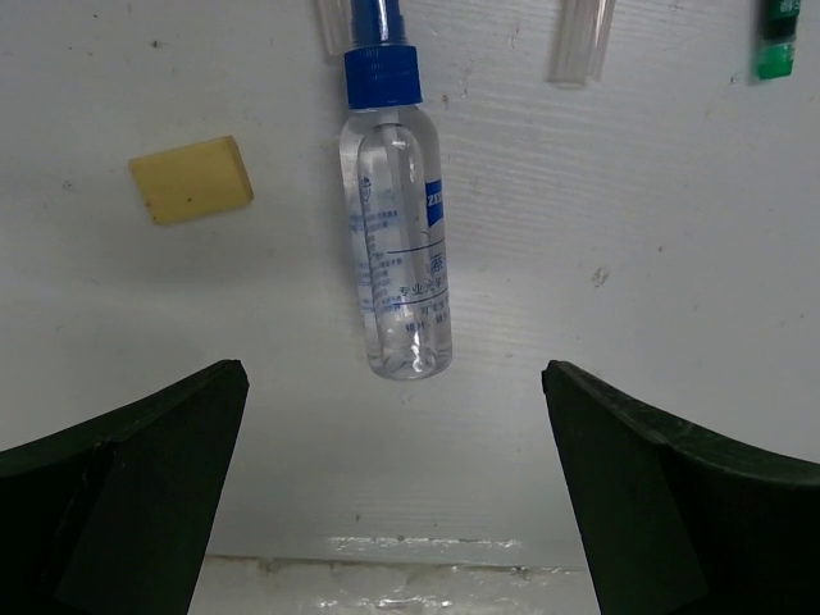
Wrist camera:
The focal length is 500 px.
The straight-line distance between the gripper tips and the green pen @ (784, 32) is 0.17 m.
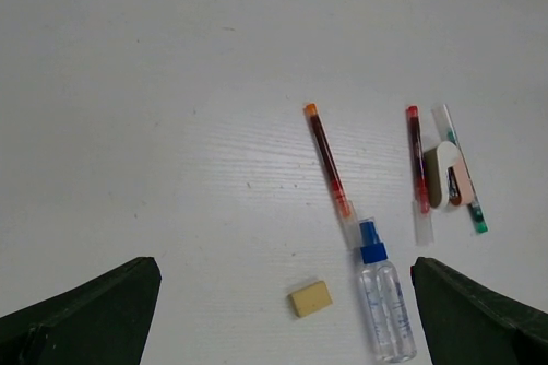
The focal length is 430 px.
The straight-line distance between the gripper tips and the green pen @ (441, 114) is 0.36 m.
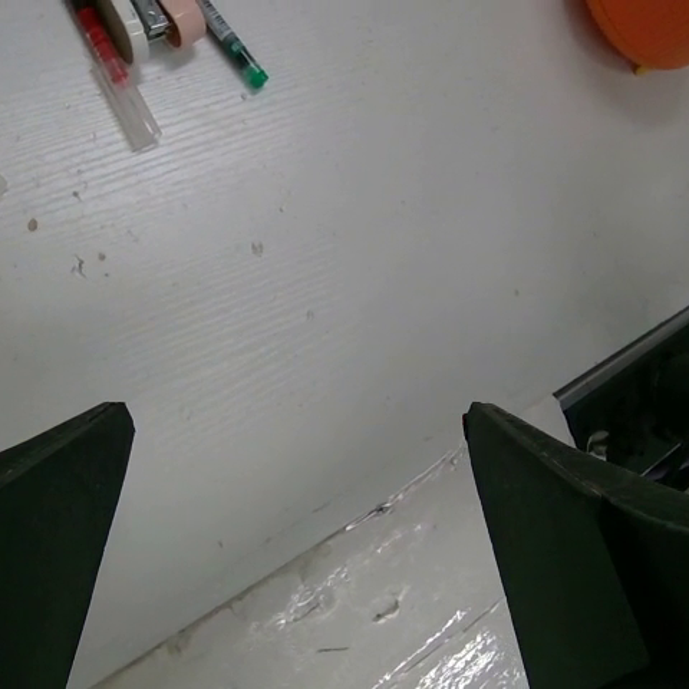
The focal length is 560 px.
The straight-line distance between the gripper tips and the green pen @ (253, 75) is 0.22 m.
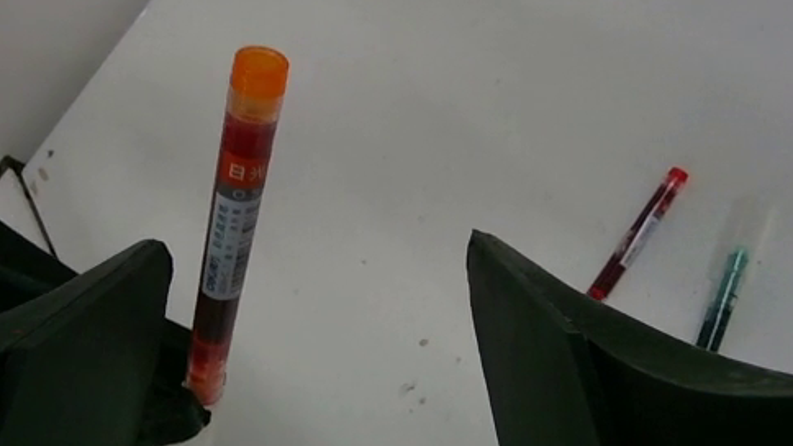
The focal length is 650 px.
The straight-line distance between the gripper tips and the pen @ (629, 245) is 0.24 m.
